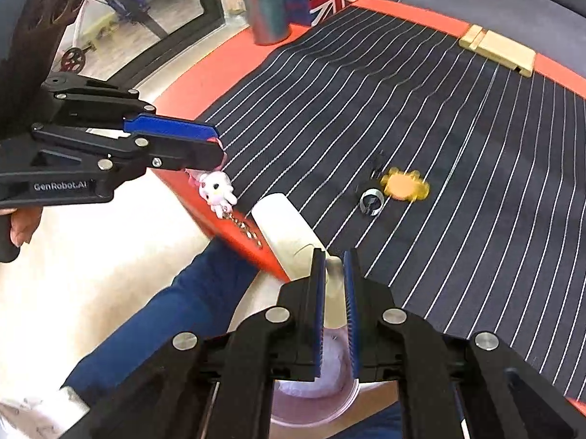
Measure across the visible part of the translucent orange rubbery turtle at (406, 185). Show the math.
True size ≈ 4.5 cm
Edge pixels: (381, 181), (429, 189)
Size in the image = √((429 - 381)² + (189 - 181)²) = 49 px
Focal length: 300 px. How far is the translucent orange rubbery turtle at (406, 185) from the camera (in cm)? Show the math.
Distance = focal length × true size / size in the image = 300 × 4.5 / 49 = 27.6 cm
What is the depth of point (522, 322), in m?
0.195
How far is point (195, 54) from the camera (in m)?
1.312
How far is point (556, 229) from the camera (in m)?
0.236
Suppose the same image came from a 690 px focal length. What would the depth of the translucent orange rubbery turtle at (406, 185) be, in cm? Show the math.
Distance = focal length × true size / size in the image = 690 × 4.5 / 49 = 63.4 cm
